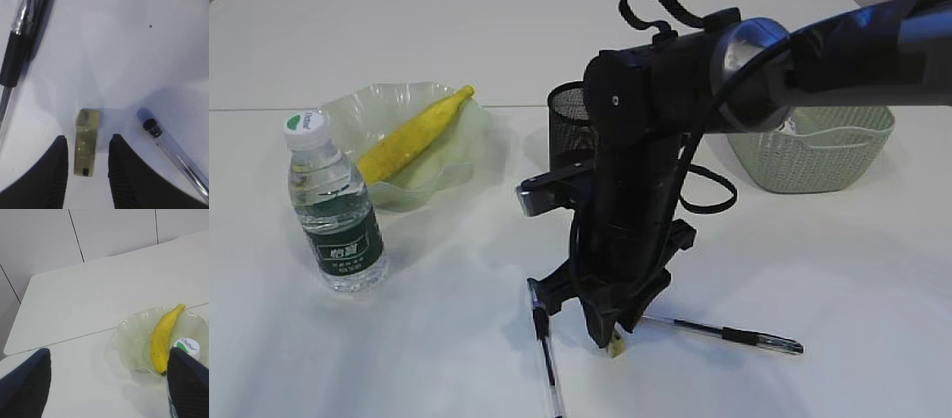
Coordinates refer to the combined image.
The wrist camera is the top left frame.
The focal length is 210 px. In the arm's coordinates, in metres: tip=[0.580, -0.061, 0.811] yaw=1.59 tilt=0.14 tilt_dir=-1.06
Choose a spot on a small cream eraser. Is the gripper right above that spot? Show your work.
Small cream eraser: at (87, 143)
Where the gripper would land: (86, 141)
Error right in the picture ≈ 0.001 m
Error up in the picture ≈ 0.003 m
Picture right, in the arm's axes = (cos(yaw), sin(yaw)) = (cos(1.59), sin(1.59)) = (-0.019, 1.000)
Picture up, in the arm's axes = (-sin(yaw), cos(yaw)) = (-1.000, -0.019)
Move = error right × picture right + error up × picture up = 0.001 × (-0.019, 1.000) + 0.003 × (-1.000, -0.019) = (-0.003, 0.001) m
New position = tip + move = (0.580, -0.061) + (-0.003, 0.001) = (0.577, -0.060) m
Distance to move = √((-0.003)² + 0.001²) = 0.003 m
Lined up (within 0.02 m)? 0.003 < 0.02, so yes
